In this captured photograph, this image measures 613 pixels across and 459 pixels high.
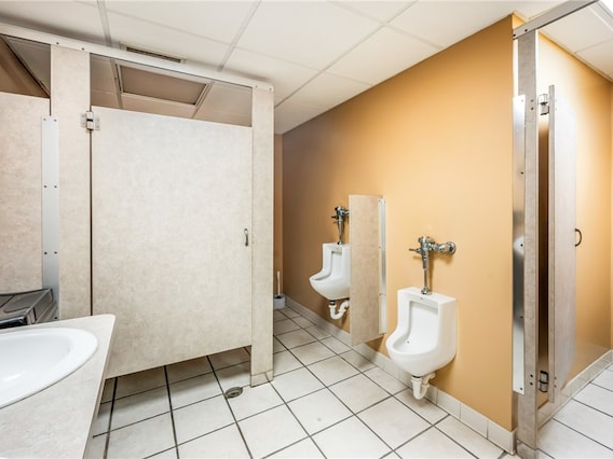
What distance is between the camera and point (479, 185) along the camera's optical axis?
1713 mm

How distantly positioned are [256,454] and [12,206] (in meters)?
1.89

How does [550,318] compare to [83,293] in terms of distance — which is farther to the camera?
[83,293]

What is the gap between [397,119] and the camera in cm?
227

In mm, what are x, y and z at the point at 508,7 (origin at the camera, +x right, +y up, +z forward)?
(1056, 1160, 1472)

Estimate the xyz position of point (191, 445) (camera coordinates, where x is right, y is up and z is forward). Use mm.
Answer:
(-654, -1240, 1692)

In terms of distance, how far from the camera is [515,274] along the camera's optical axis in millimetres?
1540

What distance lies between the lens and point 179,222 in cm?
205

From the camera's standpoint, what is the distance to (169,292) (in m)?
2.04

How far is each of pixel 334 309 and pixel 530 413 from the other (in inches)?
63.2

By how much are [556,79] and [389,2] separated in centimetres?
120

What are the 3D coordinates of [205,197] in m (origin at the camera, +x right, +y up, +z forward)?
(-0.72, 0.23, 2.12)

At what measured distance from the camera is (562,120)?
1536mm

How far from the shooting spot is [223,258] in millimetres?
2196

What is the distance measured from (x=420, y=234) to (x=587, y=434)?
152 cm

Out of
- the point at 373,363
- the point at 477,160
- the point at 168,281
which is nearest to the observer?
the point at 477,160

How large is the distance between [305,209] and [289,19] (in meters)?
2.05

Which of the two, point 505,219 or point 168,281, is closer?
point 505,219

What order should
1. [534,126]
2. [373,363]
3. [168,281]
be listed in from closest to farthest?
[534,126]
[168,281]
[373,363]

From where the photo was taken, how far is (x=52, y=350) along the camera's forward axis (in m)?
1.14

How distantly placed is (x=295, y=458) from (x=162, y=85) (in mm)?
2894

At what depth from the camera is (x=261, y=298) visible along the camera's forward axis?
232 cm

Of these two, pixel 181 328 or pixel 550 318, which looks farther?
pixel 181 328
